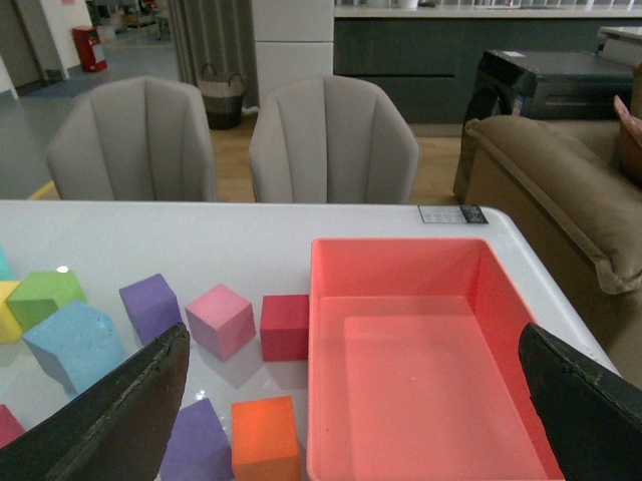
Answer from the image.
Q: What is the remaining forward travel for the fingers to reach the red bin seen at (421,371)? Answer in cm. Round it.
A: Roughly 29 centimetres
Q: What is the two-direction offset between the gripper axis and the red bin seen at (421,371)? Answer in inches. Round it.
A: Right 5 inches, then down 13 inches
